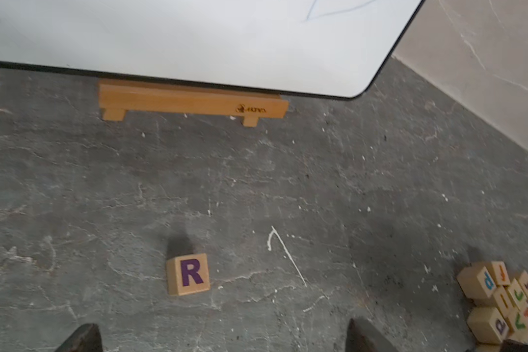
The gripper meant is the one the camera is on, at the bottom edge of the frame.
Lateral shift needed to align the end effector with the wooden stand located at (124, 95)? No need to be exact. Don't use digits.
Answer:
Left eight centimetres.
From this vantage point, how far off is the wooden stand? No need to be exact. Don't use digits.
Answer:
Twenty-eight centimetres.
